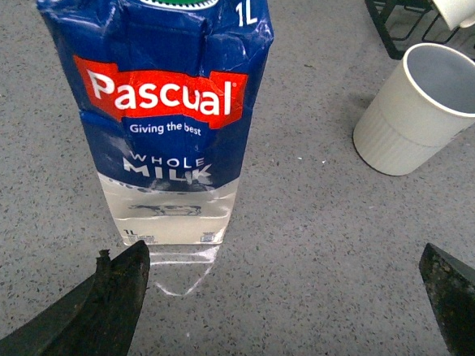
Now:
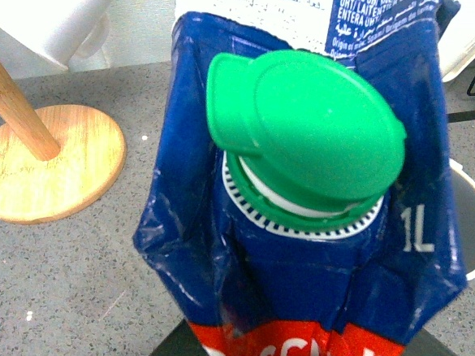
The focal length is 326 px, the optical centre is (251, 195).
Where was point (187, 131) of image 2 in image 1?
out of view
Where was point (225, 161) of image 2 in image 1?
out of view
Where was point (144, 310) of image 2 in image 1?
hidden
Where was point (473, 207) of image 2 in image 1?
out of view
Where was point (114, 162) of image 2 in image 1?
hidden
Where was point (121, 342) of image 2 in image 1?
hidden
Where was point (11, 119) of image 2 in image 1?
out of view
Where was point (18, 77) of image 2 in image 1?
out of view
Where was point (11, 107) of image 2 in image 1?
out of view
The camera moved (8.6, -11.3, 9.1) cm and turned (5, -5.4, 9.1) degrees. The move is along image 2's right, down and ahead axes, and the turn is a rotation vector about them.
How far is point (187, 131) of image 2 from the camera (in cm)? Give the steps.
Same point in image 1: out of view, so can't triangulate
Depth by eye ≈ 6.1 cm
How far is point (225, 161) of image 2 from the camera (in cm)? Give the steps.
Same point in image 1: out of view, so can't triangulate
Depth by eye ≈ 6.2 cm
